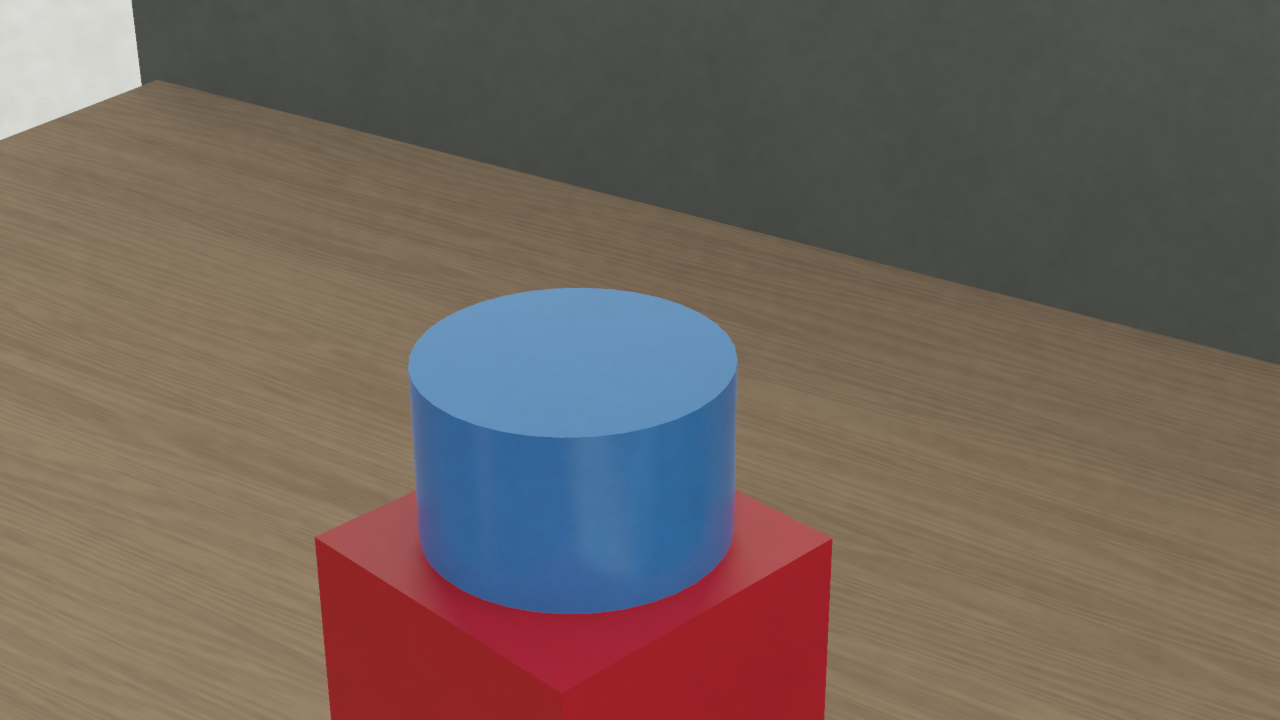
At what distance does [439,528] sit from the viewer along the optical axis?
0.25m

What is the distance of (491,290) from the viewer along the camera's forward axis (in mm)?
795

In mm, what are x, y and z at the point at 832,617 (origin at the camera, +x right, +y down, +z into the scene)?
(56, 75, 595)

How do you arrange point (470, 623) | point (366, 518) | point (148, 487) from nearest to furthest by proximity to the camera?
point (470, 623) → point (366, 518) → point (148, 487)

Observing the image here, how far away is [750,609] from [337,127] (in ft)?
2.40

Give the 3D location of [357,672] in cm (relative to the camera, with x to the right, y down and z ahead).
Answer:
(-3.7, 4.1, 26.6)

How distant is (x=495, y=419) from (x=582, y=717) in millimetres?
36

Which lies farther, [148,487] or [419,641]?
[148,487]

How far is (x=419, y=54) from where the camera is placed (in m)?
0.91

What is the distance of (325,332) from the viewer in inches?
30.03

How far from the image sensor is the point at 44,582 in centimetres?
61.3

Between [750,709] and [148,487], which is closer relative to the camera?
[750,709]

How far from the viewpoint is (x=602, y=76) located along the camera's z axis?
858 mm

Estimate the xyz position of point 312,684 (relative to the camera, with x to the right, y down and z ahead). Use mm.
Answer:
(-91, 90, 567)

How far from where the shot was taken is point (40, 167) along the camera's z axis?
2.992 ft

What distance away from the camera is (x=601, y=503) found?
240 mm

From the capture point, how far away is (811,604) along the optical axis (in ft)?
0.86

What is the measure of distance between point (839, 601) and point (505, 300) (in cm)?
35.1

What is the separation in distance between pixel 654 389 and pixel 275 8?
745 mm

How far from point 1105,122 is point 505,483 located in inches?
21.27

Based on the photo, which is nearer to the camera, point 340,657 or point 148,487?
point 340,657

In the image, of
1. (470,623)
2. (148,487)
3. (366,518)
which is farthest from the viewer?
(148,487)
